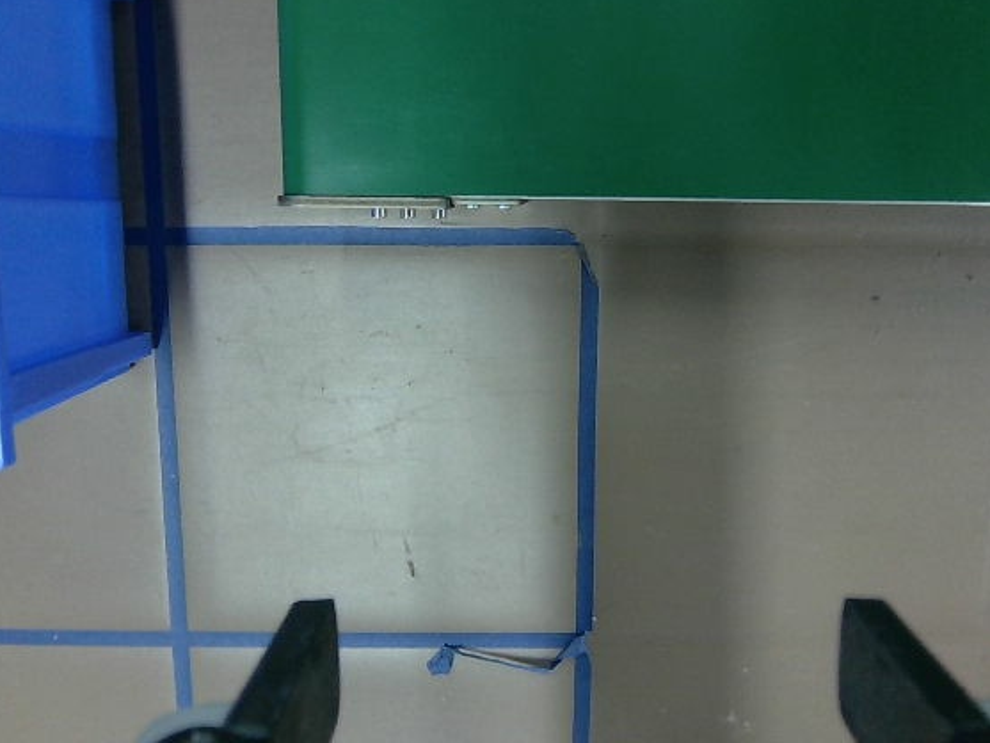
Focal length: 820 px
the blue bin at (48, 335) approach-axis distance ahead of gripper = 0.218 m.
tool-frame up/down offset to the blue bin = 0.026 m up.
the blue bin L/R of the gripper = Left.
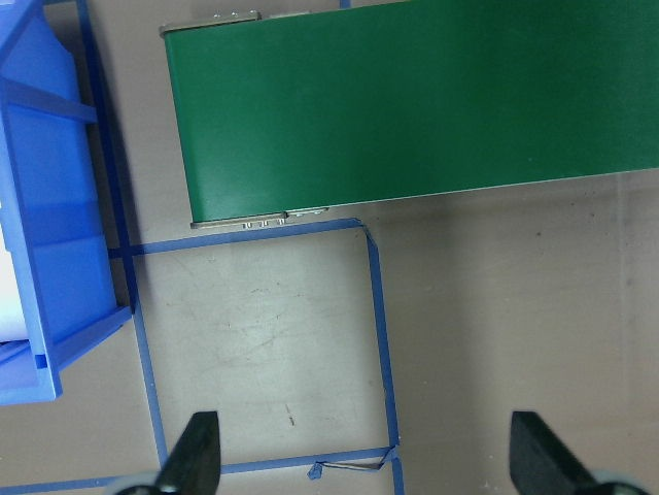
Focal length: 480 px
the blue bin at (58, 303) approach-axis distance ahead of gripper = 0.210 m.
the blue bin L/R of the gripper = Left.
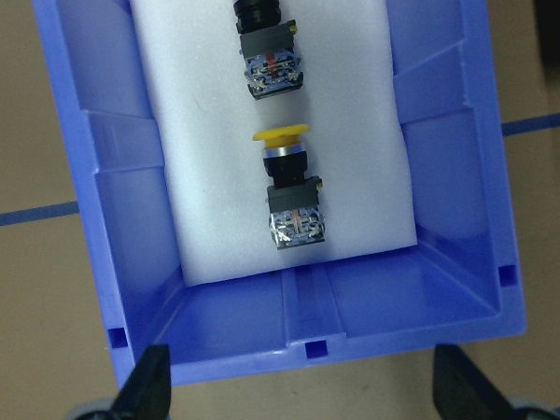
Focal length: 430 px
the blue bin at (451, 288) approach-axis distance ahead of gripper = 0.082 m.
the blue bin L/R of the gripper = Right.
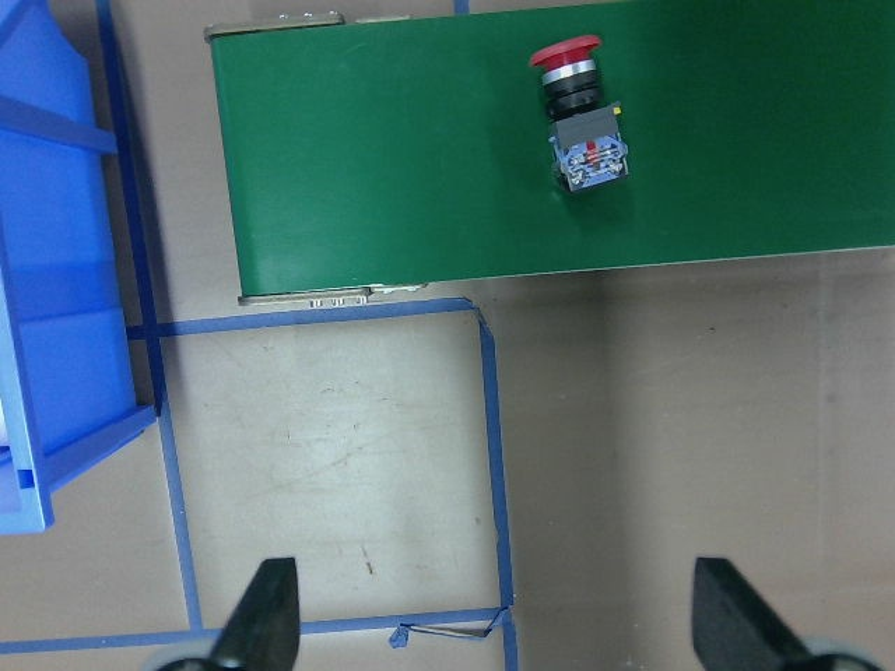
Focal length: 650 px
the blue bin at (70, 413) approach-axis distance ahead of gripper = 0.222 m.
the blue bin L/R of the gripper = Left.
